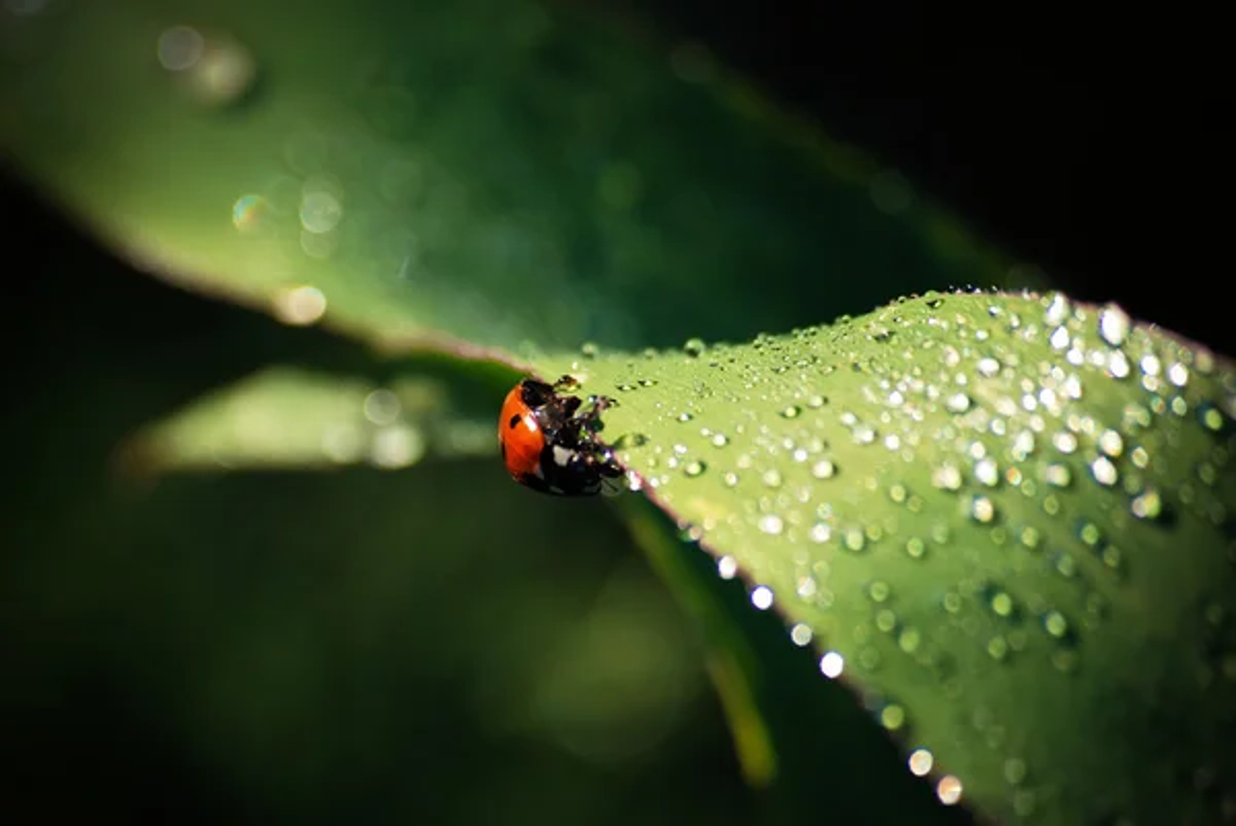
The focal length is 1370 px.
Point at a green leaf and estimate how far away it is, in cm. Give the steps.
Location: (316, 425)
Edge pixels: (126, 445), (489, 413)
Apparent size = sqrt((489 - 126)^2 + (445 - 413)^2) = 364 px
Physical size ≈ 2.2 cm
Depth = focal length * physical size / apparent size = 1370 * 2.2 / 364 = 8.3 cm
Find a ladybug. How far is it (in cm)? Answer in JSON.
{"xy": [555, 439], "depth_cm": 6.6}
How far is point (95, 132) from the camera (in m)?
0.079
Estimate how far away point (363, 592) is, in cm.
11.3
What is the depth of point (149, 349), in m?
0.110
